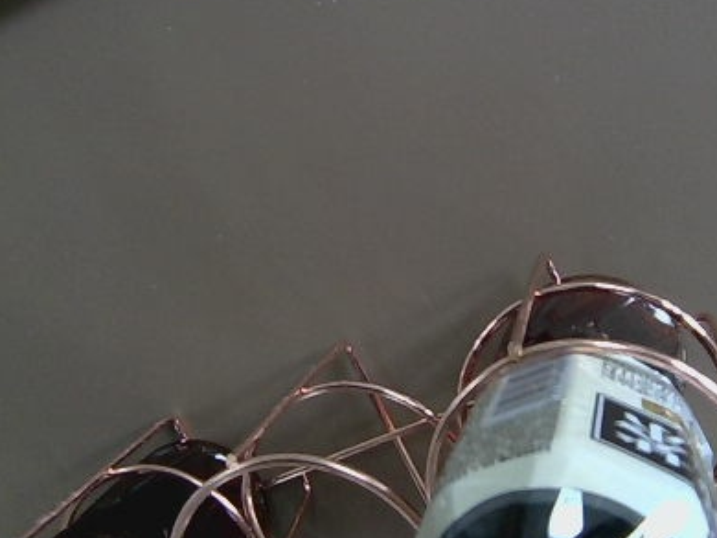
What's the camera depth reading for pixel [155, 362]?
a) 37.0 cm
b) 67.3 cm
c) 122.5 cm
a
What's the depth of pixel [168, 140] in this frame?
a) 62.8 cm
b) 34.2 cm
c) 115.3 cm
b
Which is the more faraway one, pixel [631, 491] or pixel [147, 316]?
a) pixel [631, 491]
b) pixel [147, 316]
b
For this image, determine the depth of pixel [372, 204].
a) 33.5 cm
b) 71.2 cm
a
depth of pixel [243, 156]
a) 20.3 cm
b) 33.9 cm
b
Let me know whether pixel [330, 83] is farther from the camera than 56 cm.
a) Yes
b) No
b
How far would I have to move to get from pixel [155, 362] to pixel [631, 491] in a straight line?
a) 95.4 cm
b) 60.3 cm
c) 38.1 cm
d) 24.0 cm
d
